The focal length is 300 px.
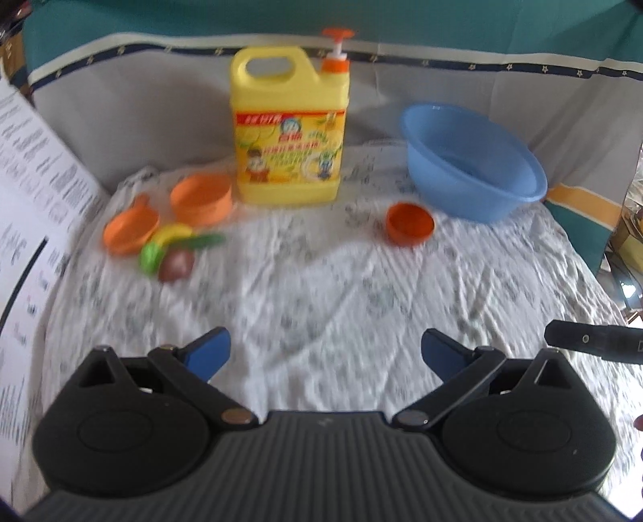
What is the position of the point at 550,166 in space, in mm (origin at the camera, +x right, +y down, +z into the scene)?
(535, -218, 531)

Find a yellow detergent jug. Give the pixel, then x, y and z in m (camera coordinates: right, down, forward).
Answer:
(289, 129), at (-0.043, -0.162, 0.349)

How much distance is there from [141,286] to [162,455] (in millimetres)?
337

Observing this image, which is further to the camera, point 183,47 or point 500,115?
point 500,115

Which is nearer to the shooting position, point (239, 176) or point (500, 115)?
point (239, 176)

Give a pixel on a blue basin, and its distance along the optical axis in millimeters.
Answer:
(472, 161), 540 millimeters

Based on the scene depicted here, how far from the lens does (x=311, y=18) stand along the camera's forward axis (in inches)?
14.73

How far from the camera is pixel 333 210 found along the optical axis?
1.421ft

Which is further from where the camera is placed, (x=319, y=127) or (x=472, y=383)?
(x=319, y=127)

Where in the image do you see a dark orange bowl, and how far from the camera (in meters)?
(410, 223), 0.400 meters

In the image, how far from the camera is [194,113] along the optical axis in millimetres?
450

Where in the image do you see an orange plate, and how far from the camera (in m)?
[131, 234], 0.373 m

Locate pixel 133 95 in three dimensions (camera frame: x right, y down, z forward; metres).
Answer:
(-0.346, -0.295, 0.400)

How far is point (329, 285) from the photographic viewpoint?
0.341 meters

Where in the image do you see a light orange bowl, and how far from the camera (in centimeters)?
(202, 198), 42.6 centimeters

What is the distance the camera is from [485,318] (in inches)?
12.47

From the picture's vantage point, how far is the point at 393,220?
15.78 inches

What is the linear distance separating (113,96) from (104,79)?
1.64 inches

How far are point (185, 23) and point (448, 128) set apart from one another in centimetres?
53.6

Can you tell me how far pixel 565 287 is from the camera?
0.351m

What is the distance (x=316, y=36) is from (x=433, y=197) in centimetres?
33.9

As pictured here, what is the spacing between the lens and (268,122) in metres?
0.340
